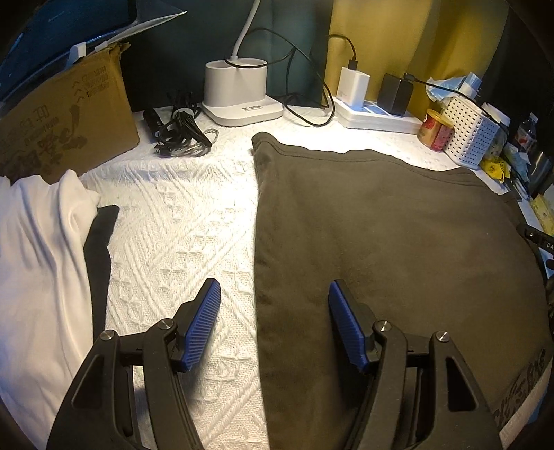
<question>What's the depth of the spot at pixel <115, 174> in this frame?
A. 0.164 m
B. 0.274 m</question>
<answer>A. 0.164 m</answer>
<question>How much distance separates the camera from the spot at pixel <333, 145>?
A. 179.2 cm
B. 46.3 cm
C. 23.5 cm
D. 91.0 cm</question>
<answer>C. 23.5 cm</answer>
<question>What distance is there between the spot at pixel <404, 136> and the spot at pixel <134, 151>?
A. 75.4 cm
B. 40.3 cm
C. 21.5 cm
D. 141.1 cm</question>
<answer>B. 40.3 cm</answer>
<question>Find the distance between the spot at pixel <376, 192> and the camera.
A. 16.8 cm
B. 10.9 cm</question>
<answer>A. 16.8 cm</answer>
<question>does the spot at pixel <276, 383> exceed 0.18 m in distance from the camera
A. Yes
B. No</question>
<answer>B. No</answer>
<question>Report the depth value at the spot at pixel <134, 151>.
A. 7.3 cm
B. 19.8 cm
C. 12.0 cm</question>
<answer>B. 19.8 cm</answer>
